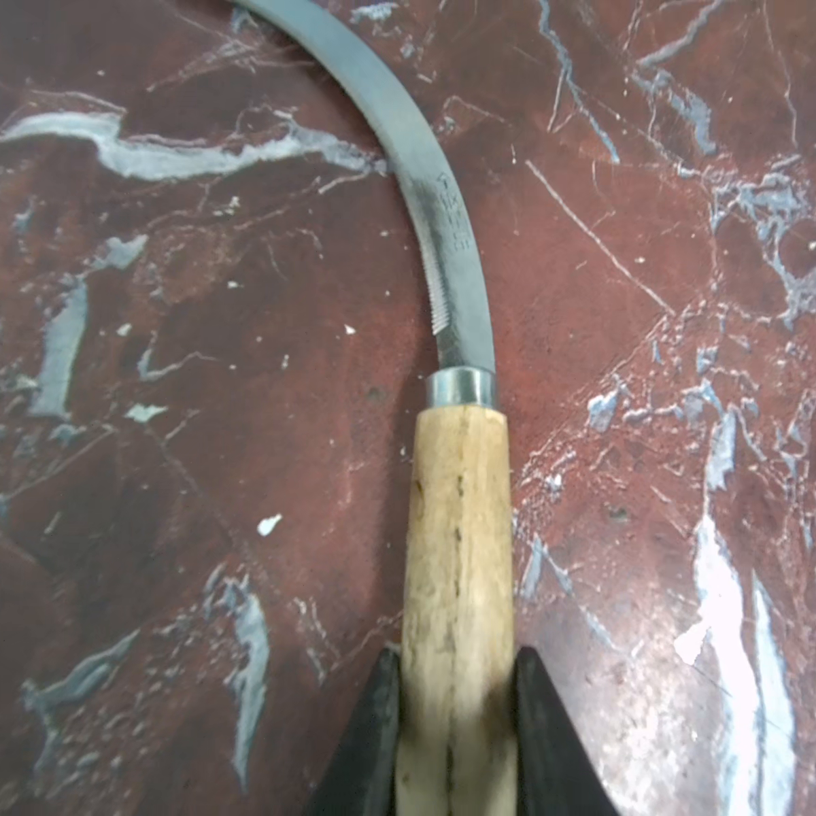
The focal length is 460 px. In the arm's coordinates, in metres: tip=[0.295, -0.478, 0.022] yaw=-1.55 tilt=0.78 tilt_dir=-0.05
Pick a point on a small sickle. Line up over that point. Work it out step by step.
Small sickle: pixel (459, 494)
Spot straight below the gripper: (457, 665)
Offset right in the image ~ -0.001 m
Offset up in the image ~ 0.031 m
Image right, in the arm's axes = (cos(yaw), sin(yaw)) = (cos(-1.55), sin(-1.55)) = (0.021, -1.000)
Image up, in the arm's axes = (-sin(yaw), cos(yaw)) = (1.000, 0.021)
Move = offset right * image right + offset up * image up = -0.001 * (0.021, -1.000) + 0.031 * (1.000, 0.021) = (0.031, 0.002) m
Goal = tip + move = (0.295, -0.478) + (0.031, 0.002) = (0.326, -0.476) m
Length of the move = sqrt(0.031**2 + 0.002**2) = 0.031 m
Lined up to begin with (within 0.02 m)? 0.031 >= 0.02, so no
